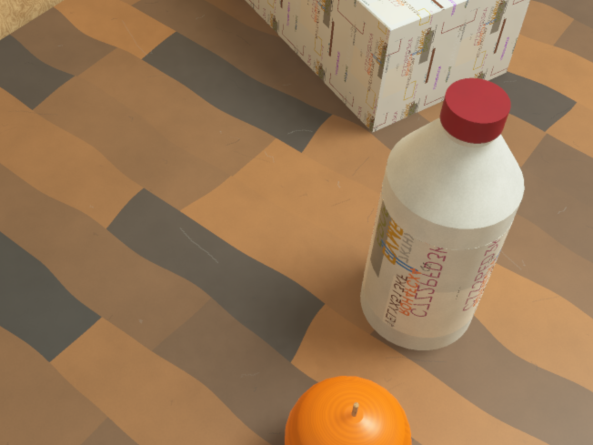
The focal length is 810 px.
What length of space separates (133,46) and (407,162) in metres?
0.319

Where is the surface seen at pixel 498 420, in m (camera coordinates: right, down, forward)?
(0.113, 0.111, 0.454)

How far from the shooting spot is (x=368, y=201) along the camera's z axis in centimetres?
54.9

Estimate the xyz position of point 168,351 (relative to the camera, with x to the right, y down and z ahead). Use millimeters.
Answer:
(-74, 75, 470)

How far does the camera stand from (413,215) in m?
0.395

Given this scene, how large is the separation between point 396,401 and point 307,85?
29.0 centimetres

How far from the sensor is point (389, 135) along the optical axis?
0.590m

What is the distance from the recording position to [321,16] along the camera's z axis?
58.4cm

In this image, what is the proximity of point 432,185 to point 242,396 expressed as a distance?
164 millimetres

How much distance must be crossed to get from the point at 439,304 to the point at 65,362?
0.213 meters

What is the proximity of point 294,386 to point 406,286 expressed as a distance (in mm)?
88

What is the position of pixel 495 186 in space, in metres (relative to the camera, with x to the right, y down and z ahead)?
(0.094, -0.017, 0.386)

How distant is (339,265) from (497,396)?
12.5cm

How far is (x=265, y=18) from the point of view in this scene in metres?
0.661

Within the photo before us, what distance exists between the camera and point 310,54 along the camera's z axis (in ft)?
2.036

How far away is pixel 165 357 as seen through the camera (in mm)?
468

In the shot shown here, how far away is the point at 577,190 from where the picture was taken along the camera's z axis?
0.565m

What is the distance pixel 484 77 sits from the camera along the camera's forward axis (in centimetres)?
62.5
